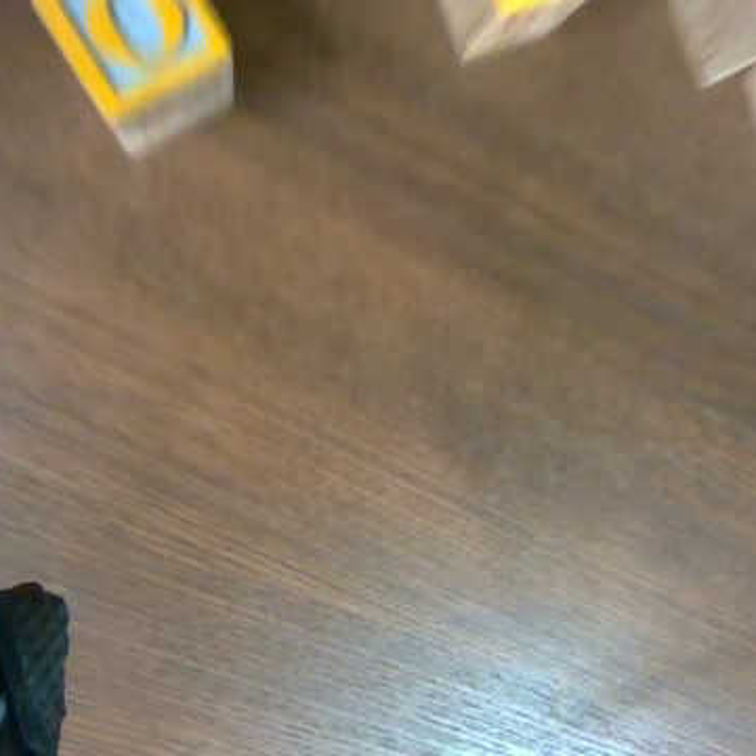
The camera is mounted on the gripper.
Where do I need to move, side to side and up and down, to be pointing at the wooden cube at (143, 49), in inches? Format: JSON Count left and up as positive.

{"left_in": 2.0, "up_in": 2.8}

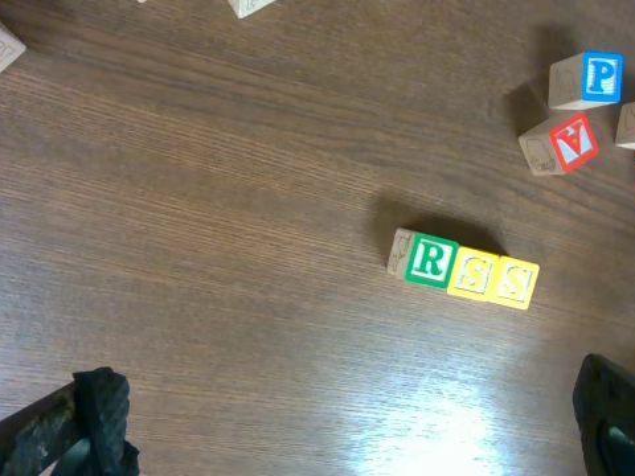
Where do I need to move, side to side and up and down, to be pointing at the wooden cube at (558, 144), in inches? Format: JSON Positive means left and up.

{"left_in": -5.6, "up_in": 0.2}

